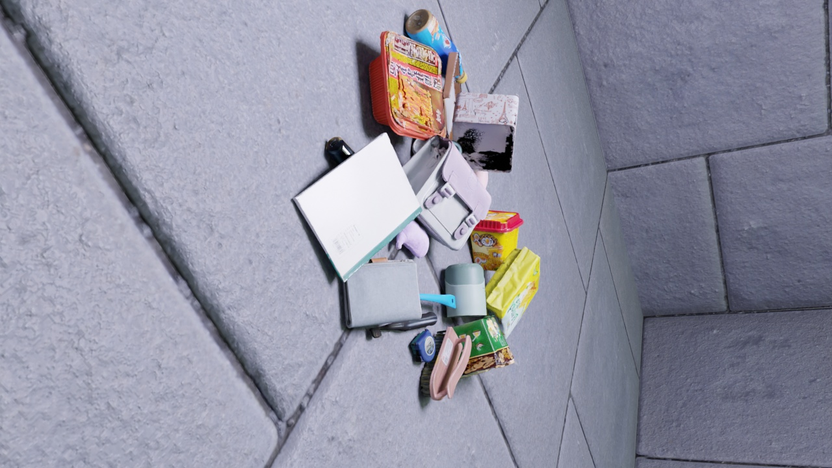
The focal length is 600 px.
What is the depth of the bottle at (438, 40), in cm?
129.6
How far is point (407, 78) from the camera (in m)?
1.050
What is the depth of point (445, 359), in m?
1.091
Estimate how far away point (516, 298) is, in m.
1.322
